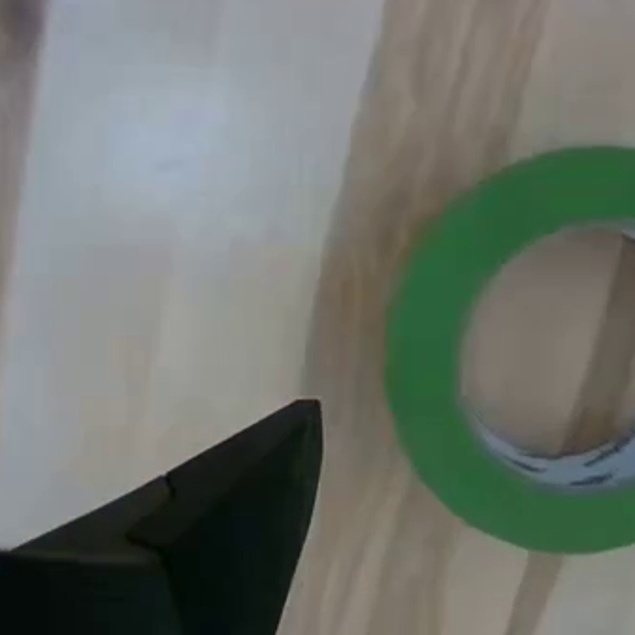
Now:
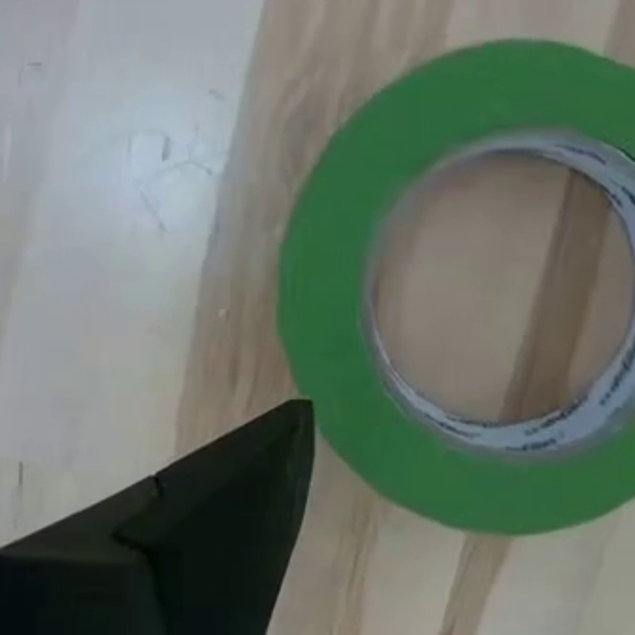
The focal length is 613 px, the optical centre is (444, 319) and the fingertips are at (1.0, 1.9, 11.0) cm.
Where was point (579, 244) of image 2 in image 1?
[631, 300]
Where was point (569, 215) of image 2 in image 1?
[623, 277]
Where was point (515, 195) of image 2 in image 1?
[576, 260]
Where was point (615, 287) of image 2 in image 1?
out of view
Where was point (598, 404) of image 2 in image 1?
out of view
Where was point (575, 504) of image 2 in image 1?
[625, 528]
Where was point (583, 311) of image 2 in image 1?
[633, 359]
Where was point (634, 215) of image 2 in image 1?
out of view
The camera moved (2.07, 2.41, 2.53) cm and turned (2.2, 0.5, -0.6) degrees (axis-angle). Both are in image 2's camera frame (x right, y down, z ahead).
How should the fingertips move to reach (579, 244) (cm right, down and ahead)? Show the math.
In image 1: (631, 300)
Lens distortion: small
Corrected for the turn = (631, 300) rotated by (-2.2, -0.5, 0.6) degrees = (625, 325)
Shift in y = 325 − 244 = 81 px
Pixels from centre = 325 − 319 = 6 px
Depth = (focal length × move down − pixels from centre × move ahead) ÷ shift = (613 × 2.41 − 6 × 2.53) ÷ 81 = (1477.33 − 15.18) ÷ 81 = 1462.15 ÷ 81 = 18.1 cm
Right of the camera = (x − centre x) × depth ÷ focal length = (579 − 444) × 18.1 ÷ 613 = 4.0 cm
Down from the camera = (y − centre y) × depth ÷ focal length = (244 − 319) × 18.1 ÷ 613 = -2.2 cm
From the fingertips = (right, down, depth) − fingertips = (4.0, -2.2, 18.1) − (1.0, 1.9, 11.0) = (3.0, -4.1, 7.1) cm
If I closed now, would that point be between the fingertips? no
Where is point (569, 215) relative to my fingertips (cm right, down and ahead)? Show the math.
In image 1: (623, 277)
Lens distortion: small
Corrected for the turn = (623, 277) rotated by (-2.2, -0.5, 0.6) degrees = (617, 303)
Shift in y = 303 − 215 = 88 px
Pixels from centre = 303 − 319 = -16 px
Depth = (focal length × move down − pixels from centre × move ahead) ÷ shift = (613 × 2.41 − (-16) × 2.53) ÷ 88 = (1477.33 − (-40.48)) ÷ 88 = 1517.81 ÷ 88 = 17.2 cm
Right of the camera = (x − centre x) × depth ÷ focal length = (569 − 444) × 17.2 ÷ 613 = 3.5 cm
Down from the camera = (y − centre y) × depth ÷ focal length = (215 − 319) × 17.2 ÷ 613 = -2.9 cm
From the fingertips = (right, down, depth) − fingertips = (3.5, -2.9, 17.2) − (1.0, 1.9, 11.0) = (2.5, -4.8, 6.2) cm
If I closed now, would that point be between the fingertips? no
